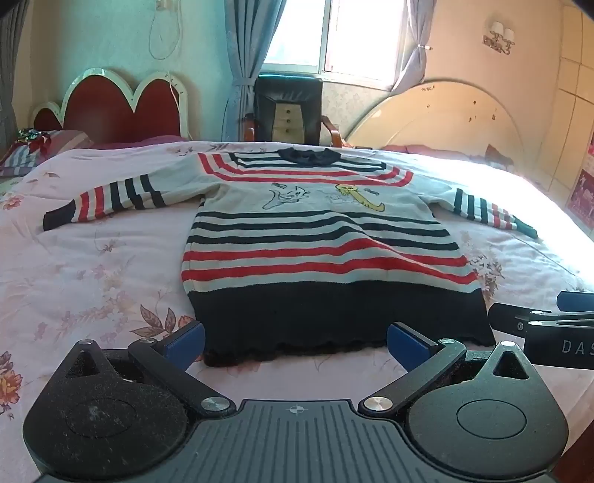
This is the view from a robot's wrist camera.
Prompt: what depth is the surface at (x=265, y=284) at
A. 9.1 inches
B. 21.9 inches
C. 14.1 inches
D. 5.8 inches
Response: C.

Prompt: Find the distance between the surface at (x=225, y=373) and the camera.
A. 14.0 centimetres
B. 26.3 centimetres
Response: B.

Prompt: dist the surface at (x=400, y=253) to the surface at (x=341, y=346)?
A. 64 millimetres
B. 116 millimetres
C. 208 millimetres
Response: C.

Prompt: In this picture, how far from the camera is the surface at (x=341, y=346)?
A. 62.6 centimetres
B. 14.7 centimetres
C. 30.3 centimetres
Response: C.

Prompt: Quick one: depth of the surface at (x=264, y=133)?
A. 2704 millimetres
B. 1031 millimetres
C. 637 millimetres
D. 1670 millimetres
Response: D.

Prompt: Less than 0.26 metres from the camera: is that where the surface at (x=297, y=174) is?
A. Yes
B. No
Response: B.

